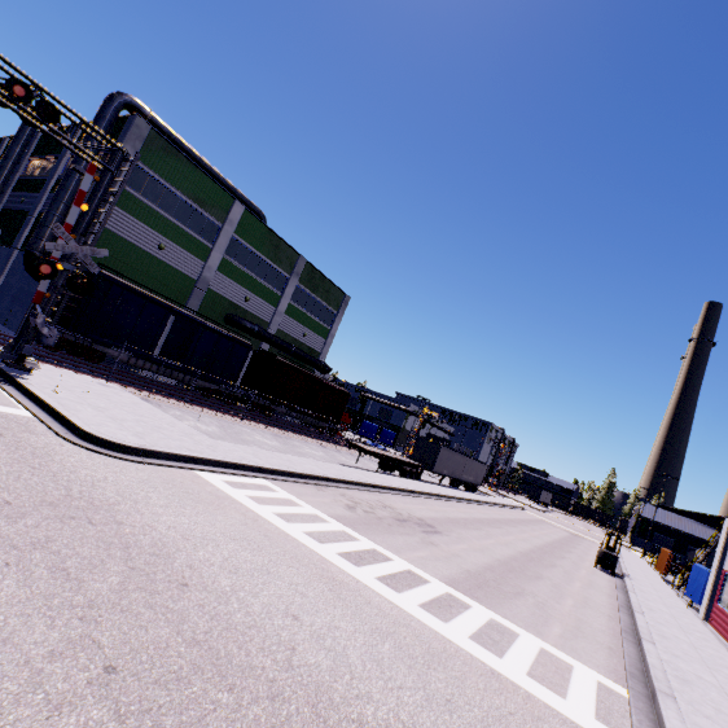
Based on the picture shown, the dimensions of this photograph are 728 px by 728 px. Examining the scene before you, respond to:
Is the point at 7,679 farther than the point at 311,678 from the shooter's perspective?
No

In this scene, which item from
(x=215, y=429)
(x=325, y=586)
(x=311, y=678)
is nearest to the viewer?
(x=311, y=678)

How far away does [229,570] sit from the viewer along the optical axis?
6.42m

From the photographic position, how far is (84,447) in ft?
31.6

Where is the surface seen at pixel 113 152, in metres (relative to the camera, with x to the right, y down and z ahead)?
(-9.67, -8.15, 16.65)

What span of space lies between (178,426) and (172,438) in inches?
98.1

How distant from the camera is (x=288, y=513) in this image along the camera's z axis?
10.7 metres

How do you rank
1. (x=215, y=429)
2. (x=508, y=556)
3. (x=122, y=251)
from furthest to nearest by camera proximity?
(x=122, y=251), (x=215, y=429), (x=508, y=556)

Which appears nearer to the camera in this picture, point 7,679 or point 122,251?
point 7,679

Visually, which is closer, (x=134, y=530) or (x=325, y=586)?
(x=134, y=530)

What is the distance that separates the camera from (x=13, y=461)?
7.45 metres

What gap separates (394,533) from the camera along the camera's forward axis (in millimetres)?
13054

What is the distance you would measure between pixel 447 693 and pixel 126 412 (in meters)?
13.1

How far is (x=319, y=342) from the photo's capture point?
44234mm

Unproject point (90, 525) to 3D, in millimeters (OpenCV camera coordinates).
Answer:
(-4047, 2408, 6206)

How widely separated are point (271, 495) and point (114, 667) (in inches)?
322

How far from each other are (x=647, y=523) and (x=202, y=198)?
85808mm

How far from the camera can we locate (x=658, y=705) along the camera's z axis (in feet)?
22.4

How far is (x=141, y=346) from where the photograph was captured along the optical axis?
964 inches

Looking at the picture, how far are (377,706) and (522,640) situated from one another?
5.01 meters

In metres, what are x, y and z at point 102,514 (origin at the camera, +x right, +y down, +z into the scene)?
(-4.16, 2.43, 6.70)

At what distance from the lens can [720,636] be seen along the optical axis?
16156 millimetres

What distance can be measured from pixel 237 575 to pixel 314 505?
249 inches
